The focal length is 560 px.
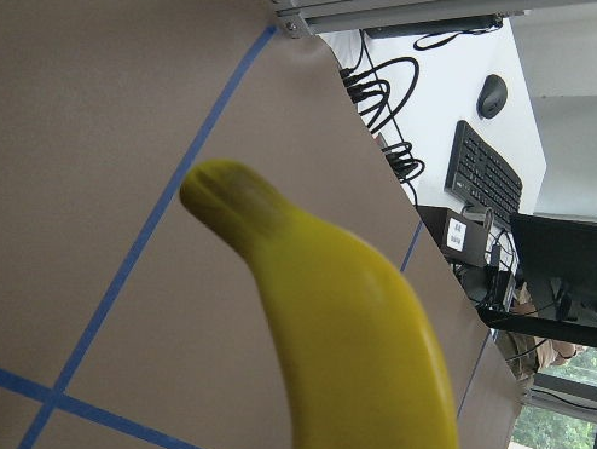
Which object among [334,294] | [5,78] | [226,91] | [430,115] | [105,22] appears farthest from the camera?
[430,115]

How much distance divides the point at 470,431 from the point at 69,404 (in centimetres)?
89.5

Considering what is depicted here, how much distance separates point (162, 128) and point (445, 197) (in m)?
0.793

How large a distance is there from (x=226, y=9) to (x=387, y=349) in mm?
414

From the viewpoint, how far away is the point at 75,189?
38.6 cm

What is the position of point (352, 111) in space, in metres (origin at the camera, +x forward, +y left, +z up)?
(0.640, -0.061, 0.128)

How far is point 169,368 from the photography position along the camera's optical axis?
468mm

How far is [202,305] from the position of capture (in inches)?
19.30

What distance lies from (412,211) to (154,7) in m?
0.474

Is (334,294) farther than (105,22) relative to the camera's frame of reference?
No

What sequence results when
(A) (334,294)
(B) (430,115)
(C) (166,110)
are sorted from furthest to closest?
(B) (430,115)
(C) (166,110)
(A) (334,294)

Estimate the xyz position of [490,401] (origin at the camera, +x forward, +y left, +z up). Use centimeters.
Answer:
(116.2, -40.2, -37.1)

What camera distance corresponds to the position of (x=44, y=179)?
1.207 ft

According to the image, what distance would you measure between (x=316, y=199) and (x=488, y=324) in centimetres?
75.7

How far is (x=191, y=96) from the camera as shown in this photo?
1.496ft

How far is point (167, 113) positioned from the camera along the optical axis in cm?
43.9

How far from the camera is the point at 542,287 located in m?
1.149

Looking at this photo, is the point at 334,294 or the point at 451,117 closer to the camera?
the point at 334,294

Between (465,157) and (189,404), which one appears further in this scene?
(465,157)

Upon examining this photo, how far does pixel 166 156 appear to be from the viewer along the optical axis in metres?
0.442

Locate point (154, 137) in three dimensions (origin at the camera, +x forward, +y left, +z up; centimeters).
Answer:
(43.2, 11.0, 6.6)

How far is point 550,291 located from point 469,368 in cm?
26.0

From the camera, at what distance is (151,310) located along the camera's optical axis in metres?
0.447
